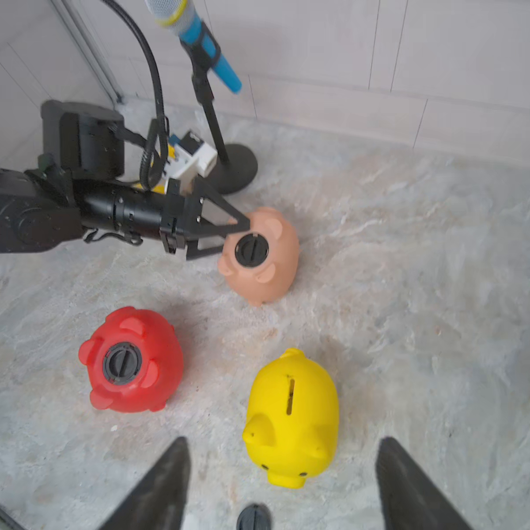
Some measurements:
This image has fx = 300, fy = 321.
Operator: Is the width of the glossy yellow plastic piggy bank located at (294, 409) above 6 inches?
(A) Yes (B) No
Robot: B
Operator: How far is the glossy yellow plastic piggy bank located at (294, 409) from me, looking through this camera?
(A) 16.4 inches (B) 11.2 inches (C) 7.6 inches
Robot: B
